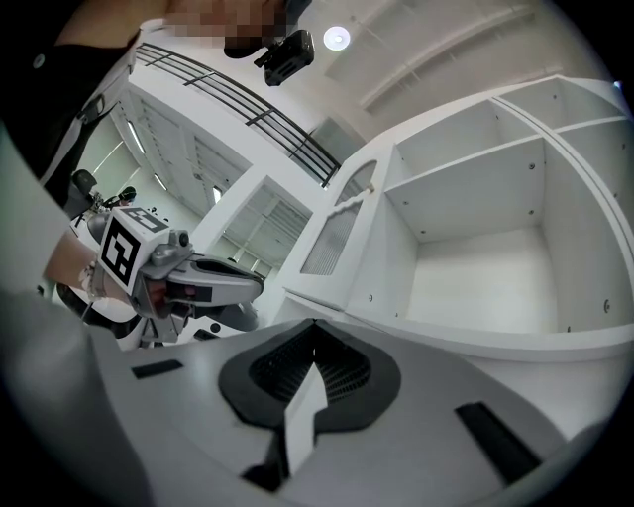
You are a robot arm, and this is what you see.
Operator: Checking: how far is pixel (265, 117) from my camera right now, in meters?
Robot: about 1.902m
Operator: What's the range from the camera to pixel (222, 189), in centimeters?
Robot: about 255.1cm
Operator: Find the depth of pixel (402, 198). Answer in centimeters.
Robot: about 35.7cm
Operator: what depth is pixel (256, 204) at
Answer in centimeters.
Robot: about 269.7cm
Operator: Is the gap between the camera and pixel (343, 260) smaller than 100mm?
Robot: no
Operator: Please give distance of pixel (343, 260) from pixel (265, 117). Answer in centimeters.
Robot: about 281.9cm
